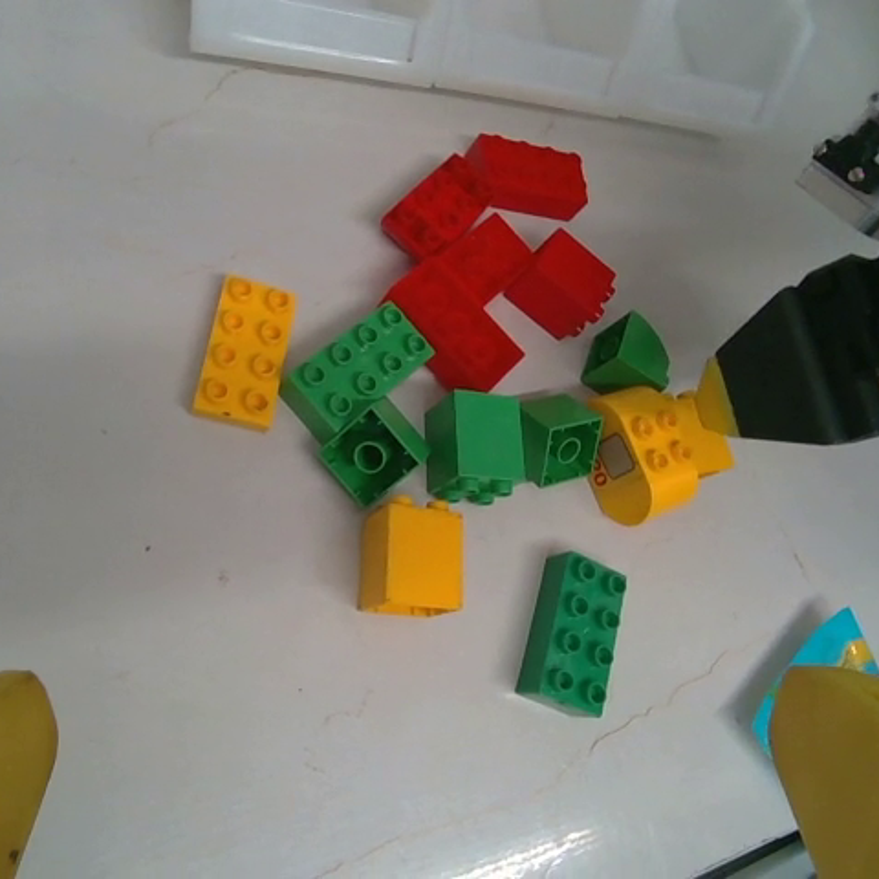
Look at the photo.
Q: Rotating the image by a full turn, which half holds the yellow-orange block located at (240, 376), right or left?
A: left
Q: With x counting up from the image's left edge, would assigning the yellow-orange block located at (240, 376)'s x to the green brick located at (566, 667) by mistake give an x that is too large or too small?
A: too small
